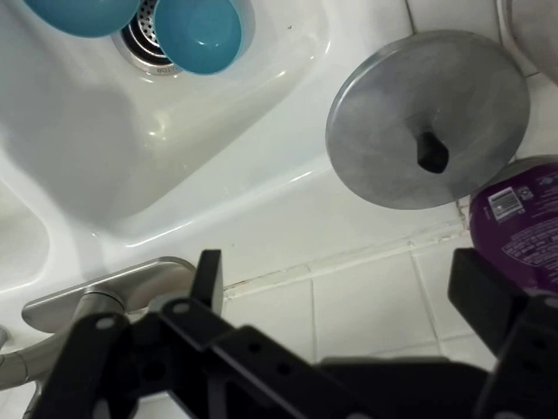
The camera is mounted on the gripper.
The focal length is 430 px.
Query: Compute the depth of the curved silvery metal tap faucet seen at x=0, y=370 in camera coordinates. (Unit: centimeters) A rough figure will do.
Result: 27
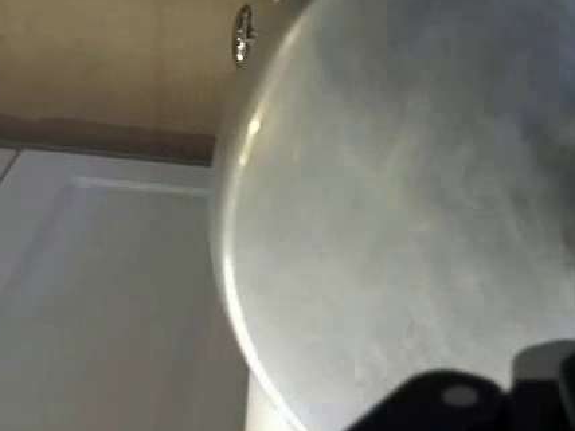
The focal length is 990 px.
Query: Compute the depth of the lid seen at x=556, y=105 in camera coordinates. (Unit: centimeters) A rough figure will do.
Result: 15
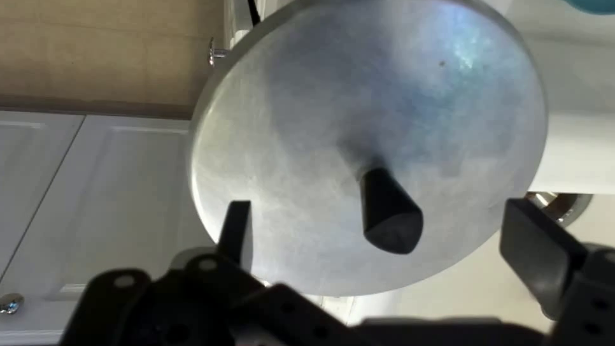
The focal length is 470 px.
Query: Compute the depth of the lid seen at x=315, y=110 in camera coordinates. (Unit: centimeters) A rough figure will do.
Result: 17
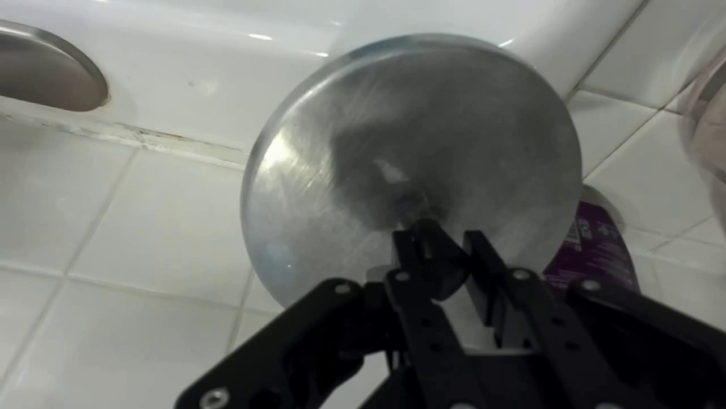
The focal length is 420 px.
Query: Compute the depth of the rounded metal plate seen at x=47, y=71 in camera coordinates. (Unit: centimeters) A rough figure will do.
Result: 27
